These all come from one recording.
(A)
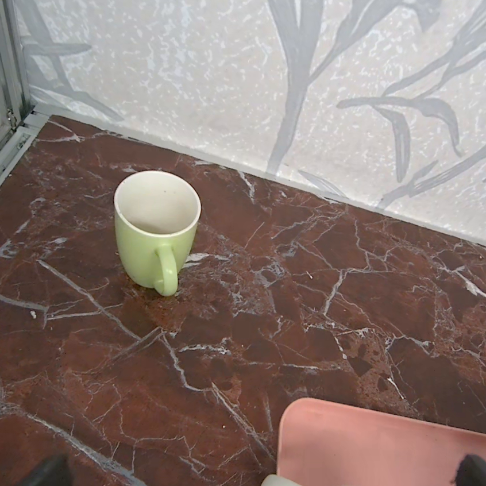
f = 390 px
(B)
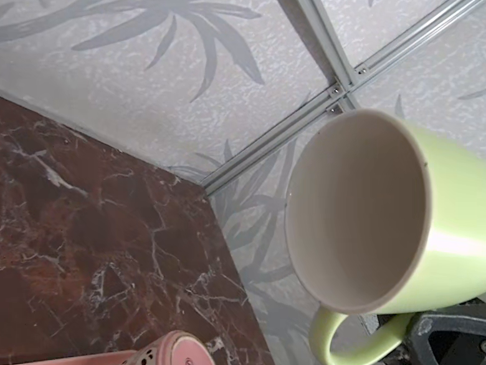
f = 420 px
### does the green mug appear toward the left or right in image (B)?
Right

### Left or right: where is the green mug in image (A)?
Left

